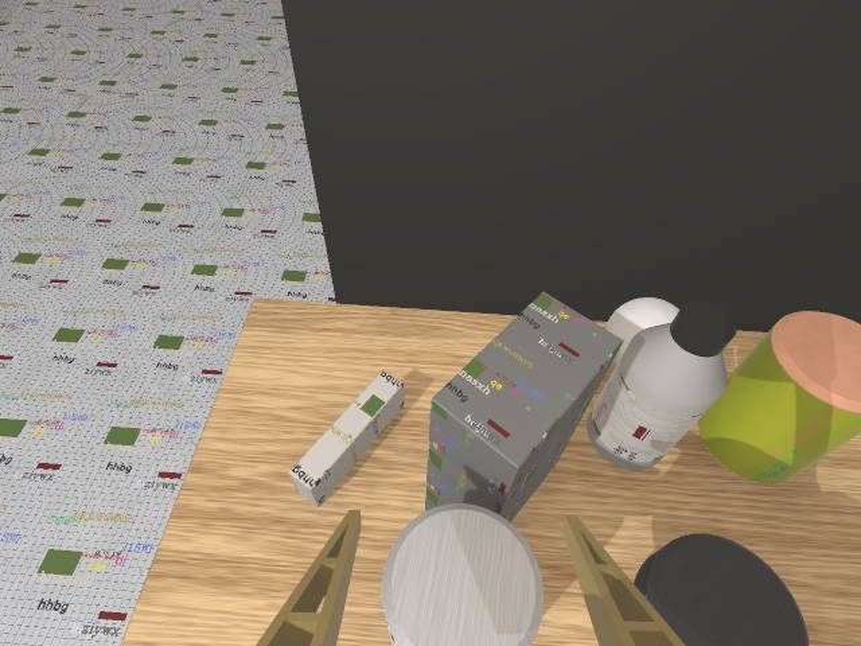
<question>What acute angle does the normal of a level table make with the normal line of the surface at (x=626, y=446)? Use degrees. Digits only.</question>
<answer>90</answer>
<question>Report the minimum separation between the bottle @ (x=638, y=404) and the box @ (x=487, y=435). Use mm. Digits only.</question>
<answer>32</answer>
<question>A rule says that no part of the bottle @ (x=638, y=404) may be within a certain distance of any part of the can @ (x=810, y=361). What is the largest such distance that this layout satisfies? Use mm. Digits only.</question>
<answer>25</answer>
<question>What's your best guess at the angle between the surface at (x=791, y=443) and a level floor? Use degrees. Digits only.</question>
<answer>90</answer>
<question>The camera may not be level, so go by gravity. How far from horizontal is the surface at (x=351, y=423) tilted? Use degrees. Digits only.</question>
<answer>0</answer>
